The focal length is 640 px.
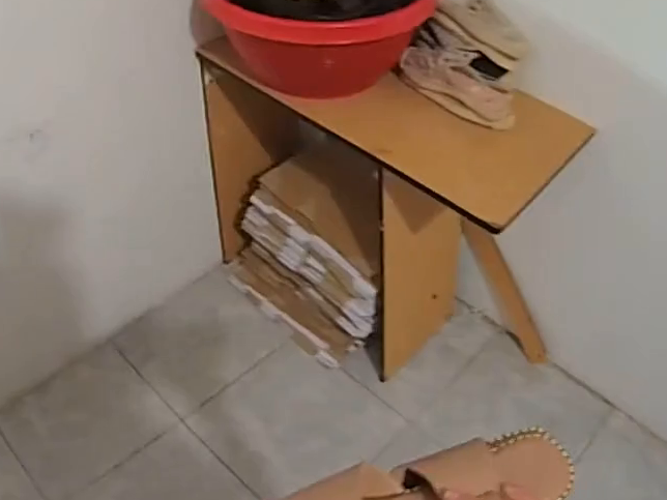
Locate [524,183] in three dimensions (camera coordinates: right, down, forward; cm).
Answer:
(33.5, -10.9, 107.5)

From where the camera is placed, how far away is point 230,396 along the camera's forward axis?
1574 mm

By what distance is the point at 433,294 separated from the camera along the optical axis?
154.5 cm

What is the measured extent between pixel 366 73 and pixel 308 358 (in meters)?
0.75

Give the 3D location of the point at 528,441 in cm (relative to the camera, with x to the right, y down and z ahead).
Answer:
(13.9, 13.8, 42.5)

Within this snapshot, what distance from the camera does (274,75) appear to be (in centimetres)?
120.4

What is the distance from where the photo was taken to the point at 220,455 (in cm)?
146.0

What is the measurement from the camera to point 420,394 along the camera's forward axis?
5.148ft

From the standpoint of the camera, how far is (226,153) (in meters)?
1.59

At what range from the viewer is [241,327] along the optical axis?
1703mm

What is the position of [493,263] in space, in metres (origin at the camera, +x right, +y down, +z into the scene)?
(0.404, 0.039, 1.579)

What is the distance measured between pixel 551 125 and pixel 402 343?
65.6cm

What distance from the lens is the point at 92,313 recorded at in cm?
153.2

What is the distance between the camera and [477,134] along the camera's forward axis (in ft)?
3.74

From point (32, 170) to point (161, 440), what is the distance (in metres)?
0.72

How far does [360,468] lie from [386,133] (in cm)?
83.9
